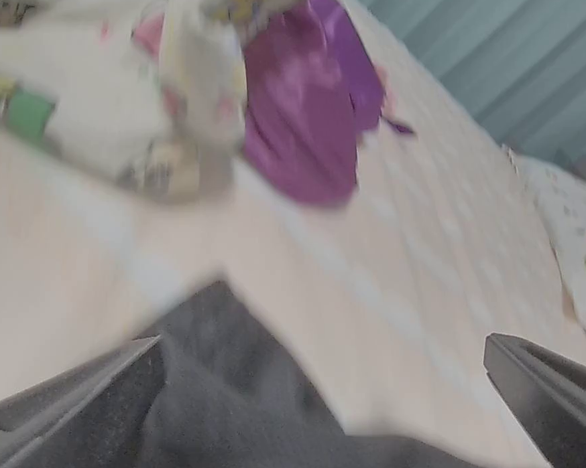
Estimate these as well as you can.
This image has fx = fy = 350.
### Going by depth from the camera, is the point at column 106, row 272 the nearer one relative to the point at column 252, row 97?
yes

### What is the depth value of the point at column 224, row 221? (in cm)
15.3 cm

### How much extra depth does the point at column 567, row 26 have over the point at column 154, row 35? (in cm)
77.9 cm

